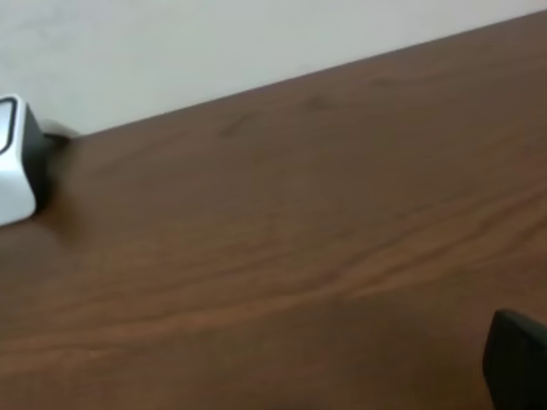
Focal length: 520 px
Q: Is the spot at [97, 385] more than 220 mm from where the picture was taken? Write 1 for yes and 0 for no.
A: 1
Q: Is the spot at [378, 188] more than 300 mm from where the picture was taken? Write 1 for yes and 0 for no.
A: 1
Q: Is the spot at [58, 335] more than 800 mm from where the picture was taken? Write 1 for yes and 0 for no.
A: 0
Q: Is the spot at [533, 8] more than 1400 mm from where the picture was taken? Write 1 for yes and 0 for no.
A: 0
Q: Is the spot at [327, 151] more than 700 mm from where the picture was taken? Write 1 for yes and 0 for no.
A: 0
